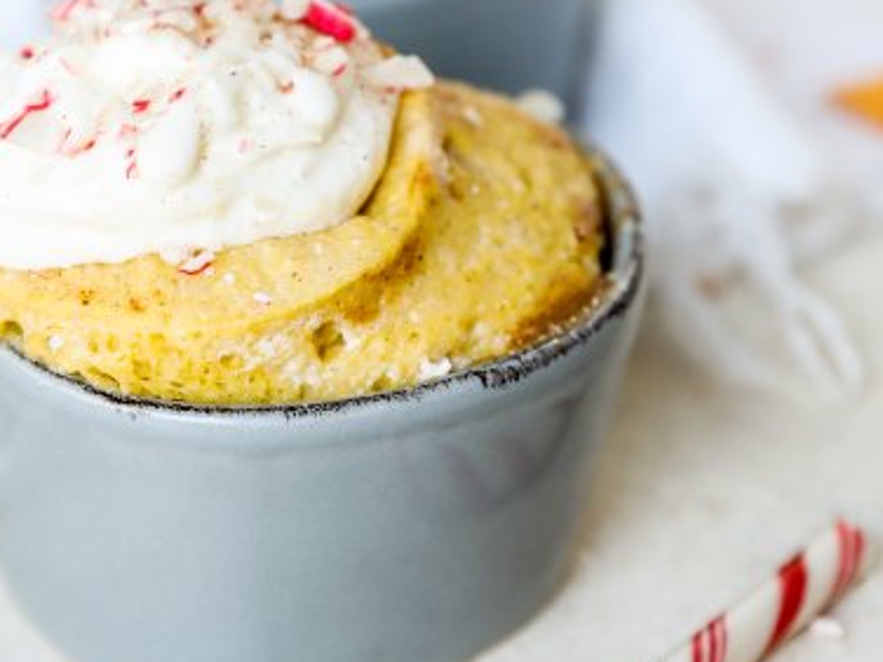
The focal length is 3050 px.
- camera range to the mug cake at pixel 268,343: 0.355 m
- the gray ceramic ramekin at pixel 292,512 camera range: 0.359 m
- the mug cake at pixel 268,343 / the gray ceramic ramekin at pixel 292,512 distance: 0.021 m
